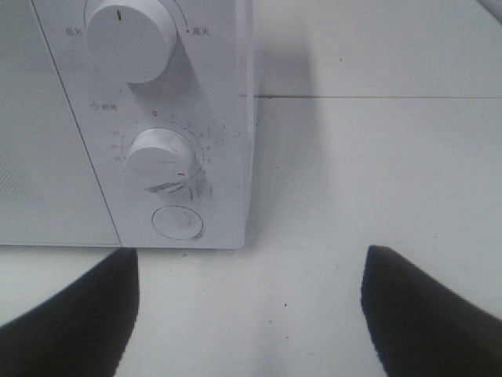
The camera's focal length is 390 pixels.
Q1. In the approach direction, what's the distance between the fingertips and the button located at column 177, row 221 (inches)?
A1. ~5.8 in

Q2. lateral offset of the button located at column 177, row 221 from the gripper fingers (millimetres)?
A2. left: 49 mm

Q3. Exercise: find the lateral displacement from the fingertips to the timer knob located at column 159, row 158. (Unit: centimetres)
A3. left: 4.8 cm

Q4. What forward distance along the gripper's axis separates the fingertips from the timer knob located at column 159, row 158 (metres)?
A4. ~0.106 m

